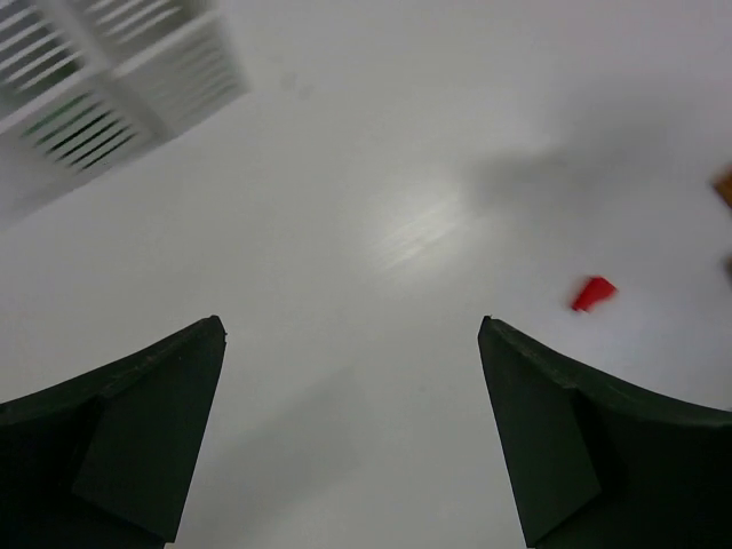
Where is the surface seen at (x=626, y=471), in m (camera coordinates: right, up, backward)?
(0.038, -0.029, -0.066)

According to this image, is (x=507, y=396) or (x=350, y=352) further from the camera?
(x=350, y=352)

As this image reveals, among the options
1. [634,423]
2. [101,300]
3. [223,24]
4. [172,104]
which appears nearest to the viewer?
[634,423]

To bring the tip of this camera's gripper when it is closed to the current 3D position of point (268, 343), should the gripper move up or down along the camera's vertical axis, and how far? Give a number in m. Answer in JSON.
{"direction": "down", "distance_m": 0.036}

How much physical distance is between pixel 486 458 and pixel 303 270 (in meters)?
0.21

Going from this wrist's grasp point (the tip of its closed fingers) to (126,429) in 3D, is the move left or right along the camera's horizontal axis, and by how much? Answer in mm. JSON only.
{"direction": "left", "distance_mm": 43}

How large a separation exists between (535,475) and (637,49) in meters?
0.44

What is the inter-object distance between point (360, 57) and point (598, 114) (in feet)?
0.70

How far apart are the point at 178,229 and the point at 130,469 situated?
0.29 m

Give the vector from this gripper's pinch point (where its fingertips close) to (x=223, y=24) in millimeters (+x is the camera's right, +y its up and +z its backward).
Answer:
(-82, 170, -120)

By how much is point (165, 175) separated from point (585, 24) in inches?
15.24

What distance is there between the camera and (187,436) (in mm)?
120

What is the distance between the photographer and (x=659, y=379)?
378mm

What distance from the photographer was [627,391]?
8.4 cm

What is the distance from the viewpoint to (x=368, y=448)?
354mm

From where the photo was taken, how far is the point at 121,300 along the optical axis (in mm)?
347

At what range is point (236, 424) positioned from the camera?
347 millimetres

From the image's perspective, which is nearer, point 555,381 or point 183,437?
point 555,381

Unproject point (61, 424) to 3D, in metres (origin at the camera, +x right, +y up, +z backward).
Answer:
(-0.050, -0.024, -0.072)

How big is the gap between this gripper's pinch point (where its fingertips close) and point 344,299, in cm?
21.3

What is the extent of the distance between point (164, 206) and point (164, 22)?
0.14 meters

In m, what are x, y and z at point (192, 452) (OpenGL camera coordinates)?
(-0.050, -0.049, -0.124)

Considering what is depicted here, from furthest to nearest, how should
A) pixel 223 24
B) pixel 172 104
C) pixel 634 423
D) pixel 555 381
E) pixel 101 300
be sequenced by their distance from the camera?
pixel 101 300, pixel 172 104, pixel 223 24, pixel 555 381, pixel 634 423

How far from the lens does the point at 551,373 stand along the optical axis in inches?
3.73

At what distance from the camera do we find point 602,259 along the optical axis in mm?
382

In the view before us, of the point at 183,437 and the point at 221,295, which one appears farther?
the point at 221,295

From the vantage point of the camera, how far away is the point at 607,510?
72mm
